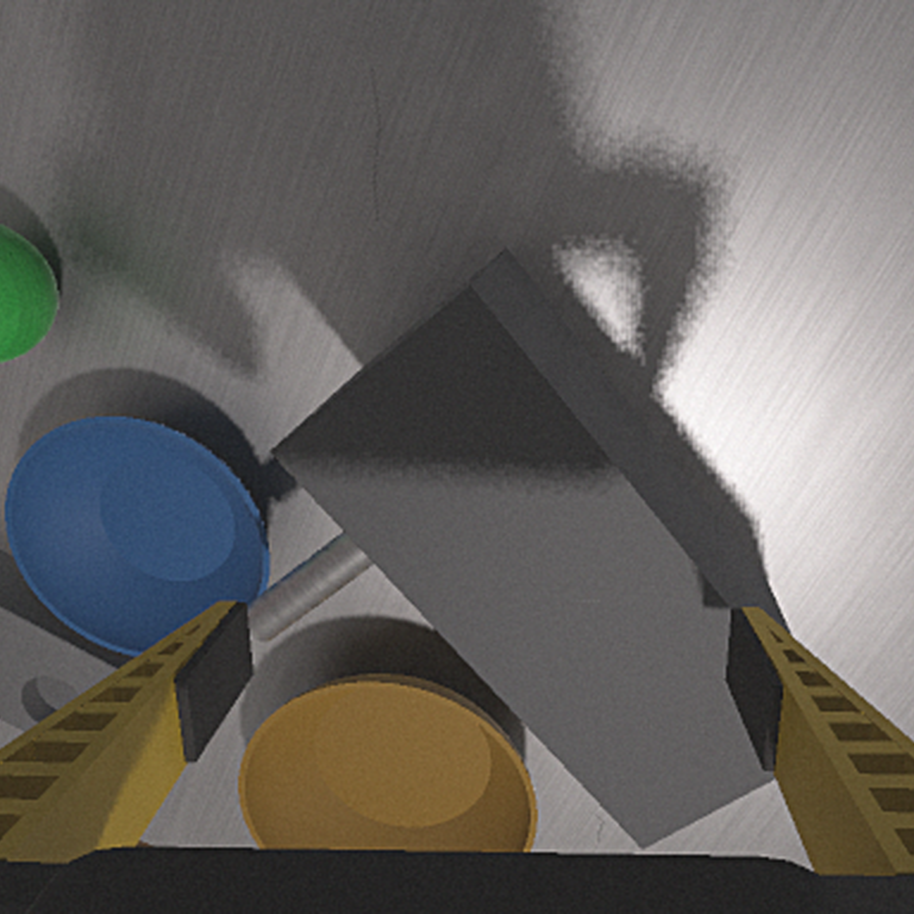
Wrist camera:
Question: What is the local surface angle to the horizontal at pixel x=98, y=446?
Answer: Around 44 degrees

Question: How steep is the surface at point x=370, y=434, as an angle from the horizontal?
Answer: Around 0 degrees

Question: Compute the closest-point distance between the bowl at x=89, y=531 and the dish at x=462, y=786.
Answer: Around 3 cm

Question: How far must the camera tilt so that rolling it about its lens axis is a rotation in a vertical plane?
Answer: Around 68 degrees

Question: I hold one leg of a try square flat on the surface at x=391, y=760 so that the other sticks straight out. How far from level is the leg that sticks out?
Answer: Around 90 degrees

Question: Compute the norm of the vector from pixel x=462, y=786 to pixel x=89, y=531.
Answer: Around 17 cm

